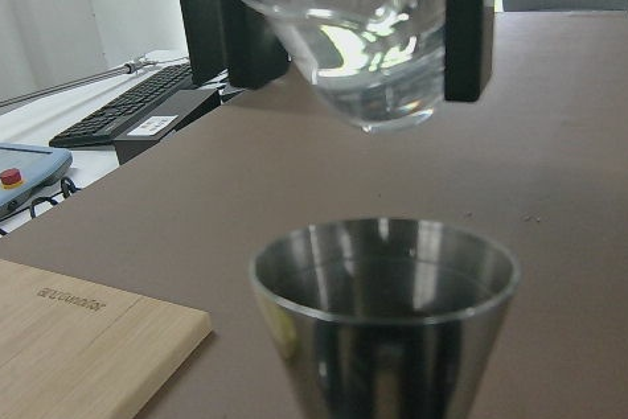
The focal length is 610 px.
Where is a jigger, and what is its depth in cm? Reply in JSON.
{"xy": [385, 309], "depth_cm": 25.0}
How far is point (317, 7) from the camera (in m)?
0.174
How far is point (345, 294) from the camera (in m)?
0.255
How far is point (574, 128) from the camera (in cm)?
71.3
